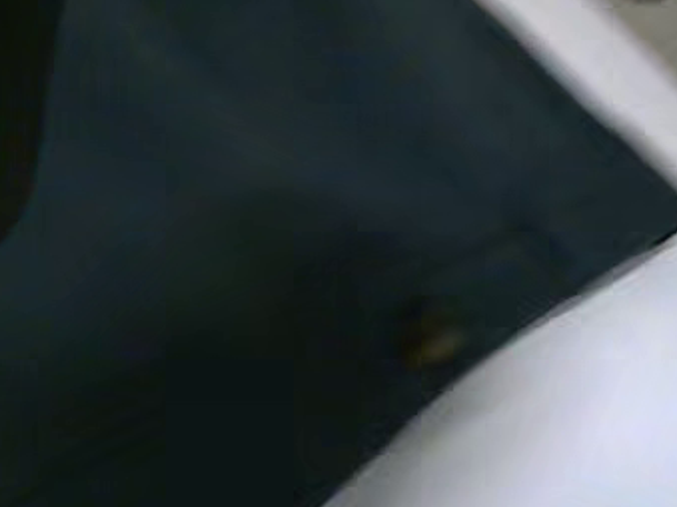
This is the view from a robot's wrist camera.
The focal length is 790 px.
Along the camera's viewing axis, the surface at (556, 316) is 31.4 centimeters out.
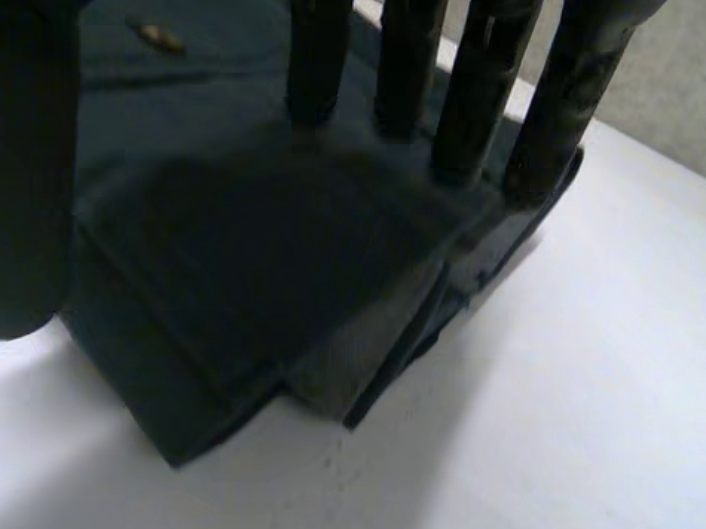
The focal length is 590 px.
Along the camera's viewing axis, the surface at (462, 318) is 20.4 centimeters out.
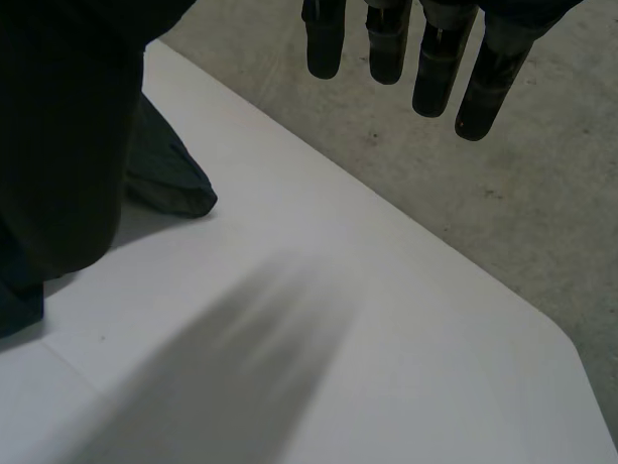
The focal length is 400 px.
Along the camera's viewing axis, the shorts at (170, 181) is 31.4 centimeters out.
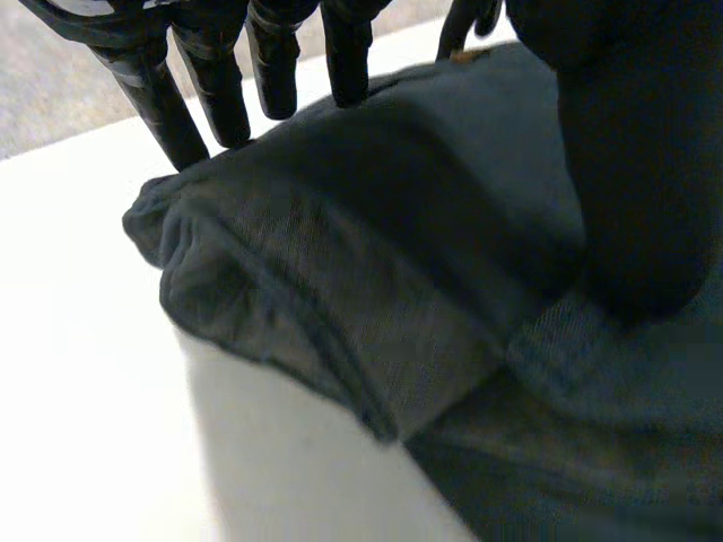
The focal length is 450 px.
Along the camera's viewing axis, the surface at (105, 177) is 46.4 centimeters out.
